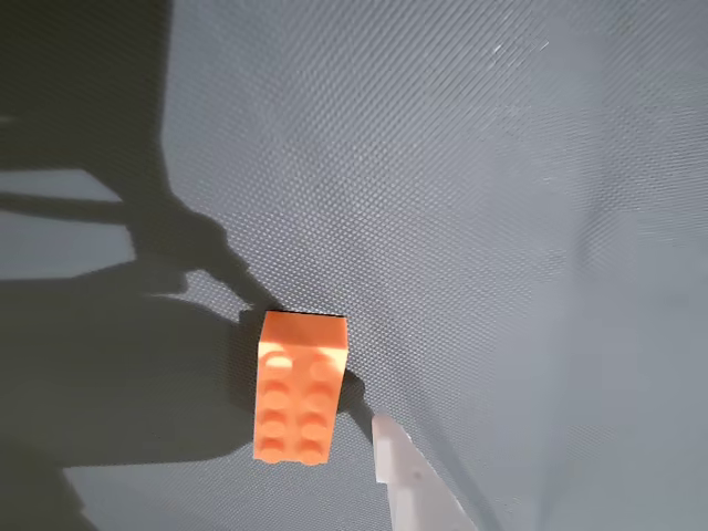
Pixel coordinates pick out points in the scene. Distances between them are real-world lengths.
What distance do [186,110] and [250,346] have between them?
58 millimetres

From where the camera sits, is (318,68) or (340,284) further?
(340,284)

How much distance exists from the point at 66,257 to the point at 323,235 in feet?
0.200

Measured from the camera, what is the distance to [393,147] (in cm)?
8.3

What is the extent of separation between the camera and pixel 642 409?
118mm

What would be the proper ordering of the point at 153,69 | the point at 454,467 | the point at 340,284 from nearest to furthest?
1. the point at 153,69
2. the point at 340,284
3. the point at 454,467

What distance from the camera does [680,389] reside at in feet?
0.379

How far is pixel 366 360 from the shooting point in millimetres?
107

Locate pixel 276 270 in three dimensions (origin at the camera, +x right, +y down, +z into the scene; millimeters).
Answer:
(-12, -5, 94)

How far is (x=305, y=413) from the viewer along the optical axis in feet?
0.314

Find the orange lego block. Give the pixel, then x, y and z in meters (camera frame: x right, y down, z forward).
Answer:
(297, 388), at (-0.006, 0.024, 0.092)

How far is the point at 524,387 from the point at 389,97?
0.291 feet

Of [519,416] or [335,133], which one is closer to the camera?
[335,133]

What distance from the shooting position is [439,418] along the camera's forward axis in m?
0.117

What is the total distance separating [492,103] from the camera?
0.080 meters

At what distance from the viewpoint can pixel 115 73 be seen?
7.6 cm

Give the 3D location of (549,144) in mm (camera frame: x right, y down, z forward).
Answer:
(49, -32, 84)

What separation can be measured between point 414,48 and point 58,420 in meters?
0.133
